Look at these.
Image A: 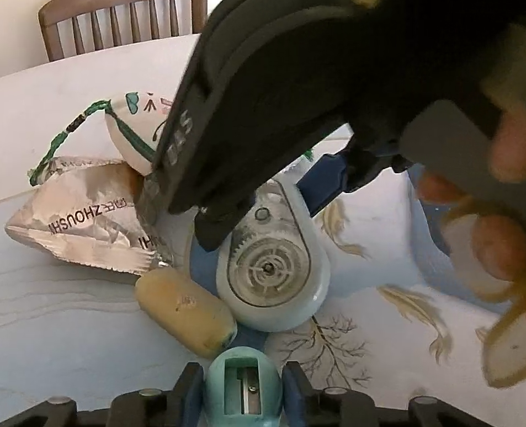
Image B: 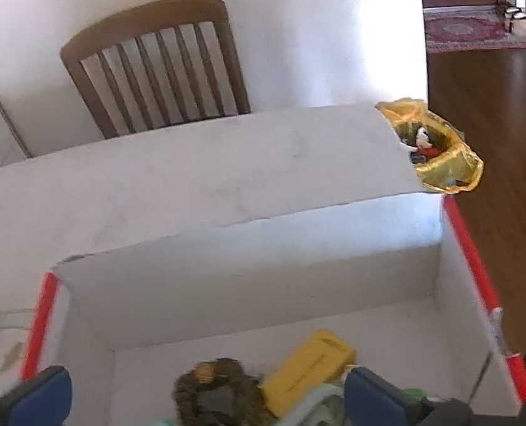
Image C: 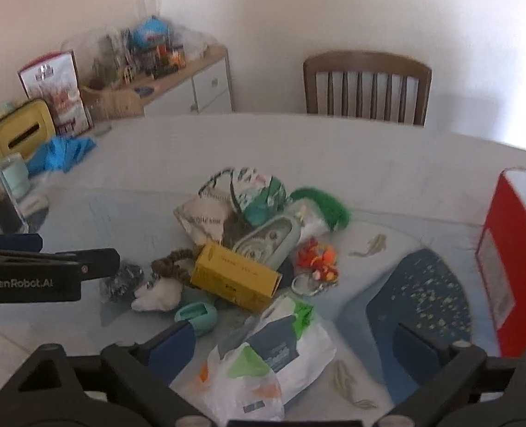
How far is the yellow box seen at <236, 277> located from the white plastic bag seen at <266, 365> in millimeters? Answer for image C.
93 millimeters.

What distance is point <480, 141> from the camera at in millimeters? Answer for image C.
542 millimeters.

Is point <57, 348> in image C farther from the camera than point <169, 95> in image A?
No.

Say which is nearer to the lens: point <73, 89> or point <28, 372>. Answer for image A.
Point <28, 372>.

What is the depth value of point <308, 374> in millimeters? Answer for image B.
288 millimeters.

